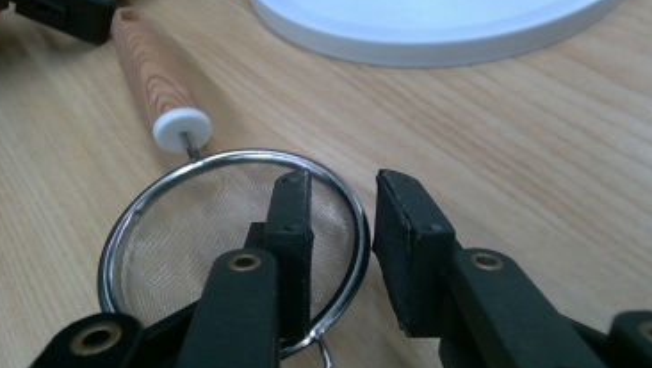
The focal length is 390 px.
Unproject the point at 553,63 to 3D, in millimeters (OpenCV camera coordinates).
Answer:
(90, -48, 154)

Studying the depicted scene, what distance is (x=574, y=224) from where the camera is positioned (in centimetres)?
11.7

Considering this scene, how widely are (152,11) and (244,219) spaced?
0.17m

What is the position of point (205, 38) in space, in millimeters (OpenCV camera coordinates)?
(-62, -75, 198)

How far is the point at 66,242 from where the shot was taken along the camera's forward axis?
142 millimetres

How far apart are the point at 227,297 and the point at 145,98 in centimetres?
10.6

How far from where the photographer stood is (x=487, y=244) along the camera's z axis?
11.8 centimetres

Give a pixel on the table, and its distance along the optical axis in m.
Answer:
[569,155], 0.130 m

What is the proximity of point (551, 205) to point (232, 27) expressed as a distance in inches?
6.58

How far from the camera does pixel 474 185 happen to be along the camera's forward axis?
0.13 m

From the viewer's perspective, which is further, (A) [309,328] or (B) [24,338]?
(B) [24,338]

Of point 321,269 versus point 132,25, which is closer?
point 321,269

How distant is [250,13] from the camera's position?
0.671 feet

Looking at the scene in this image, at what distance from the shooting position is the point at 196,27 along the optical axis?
0.673 ft

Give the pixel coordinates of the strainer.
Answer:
(230, 244)

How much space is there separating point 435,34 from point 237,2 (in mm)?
115

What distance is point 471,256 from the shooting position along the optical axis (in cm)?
7.3

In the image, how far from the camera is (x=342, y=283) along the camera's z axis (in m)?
0.10
